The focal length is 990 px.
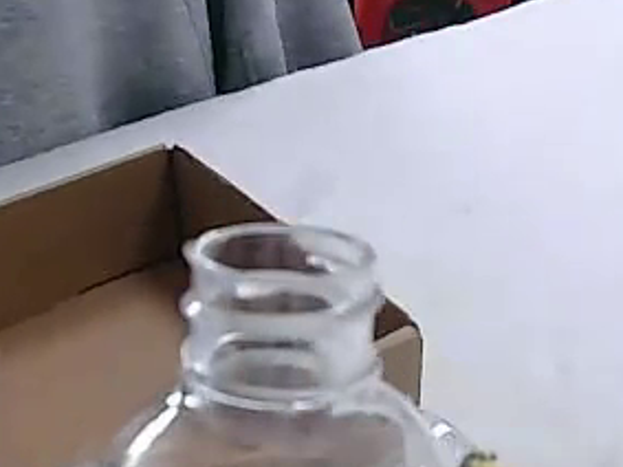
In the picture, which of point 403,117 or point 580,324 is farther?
point 403,117

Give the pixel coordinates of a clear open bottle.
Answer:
(269, 463)

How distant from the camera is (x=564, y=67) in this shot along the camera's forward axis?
0.610 metres

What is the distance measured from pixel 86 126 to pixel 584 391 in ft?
1.089

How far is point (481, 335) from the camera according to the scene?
0.401 metres

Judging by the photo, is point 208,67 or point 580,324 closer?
point 580,324

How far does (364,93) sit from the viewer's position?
601mm

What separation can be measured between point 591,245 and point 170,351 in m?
0.193

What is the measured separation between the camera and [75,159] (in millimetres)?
562

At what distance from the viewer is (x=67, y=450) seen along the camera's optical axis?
35.9 cm

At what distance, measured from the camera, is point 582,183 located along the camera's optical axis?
498 mm

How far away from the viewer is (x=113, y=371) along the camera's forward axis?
39.5 centimetres

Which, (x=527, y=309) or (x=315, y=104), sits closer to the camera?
(x=527, y=309)

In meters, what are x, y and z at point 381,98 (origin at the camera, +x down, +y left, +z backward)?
(-0.079, -0.041, -0.593)

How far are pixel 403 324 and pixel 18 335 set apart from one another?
0.181 m

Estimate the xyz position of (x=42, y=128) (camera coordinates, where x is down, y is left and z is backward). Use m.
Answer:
(-0.060, 0.153, -0.562)

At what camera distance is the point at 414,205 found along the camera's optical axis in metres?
0.487

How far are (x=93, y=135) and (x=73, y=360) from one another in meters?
0.213
